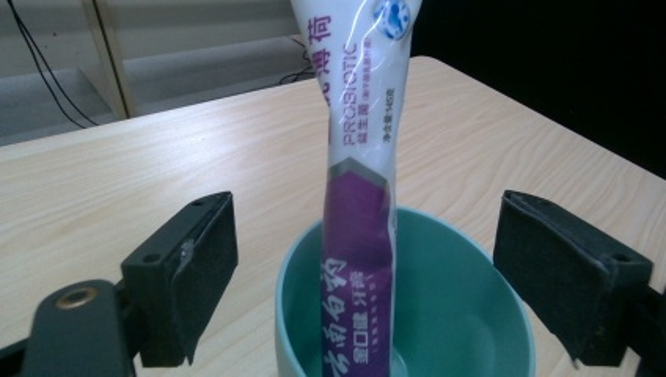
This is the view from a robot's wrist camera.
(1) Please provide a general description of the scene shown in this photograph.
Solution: A partly used tube with white and purple packaging and Chinese lettering stands upright in a round teal container on a light wood-grain tabletop. Two black gripper fingers extend into view from the left and right sides. Behind the table are a pale surface with dark cables on the left and a black area on the right.
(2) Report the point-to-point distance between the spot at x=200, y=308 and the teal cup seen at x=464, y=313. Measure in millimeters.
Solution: ~115 mm.
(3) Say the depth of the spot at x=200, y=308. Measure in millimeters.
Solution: ~75 mm.
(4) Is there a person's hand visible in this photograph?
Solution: No, there is not.
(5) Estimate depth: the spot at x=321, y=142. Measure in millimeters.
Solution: ~342 mm.
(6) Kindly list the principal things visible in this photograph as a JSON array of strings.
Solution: ["white and purple tube", "teal container", "wood-grain tabletop", "black gripper fingers", "dark cables"]
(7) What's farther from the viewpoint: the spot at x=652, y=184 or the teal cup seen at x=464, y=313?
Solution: The spot at x=652, y=184.
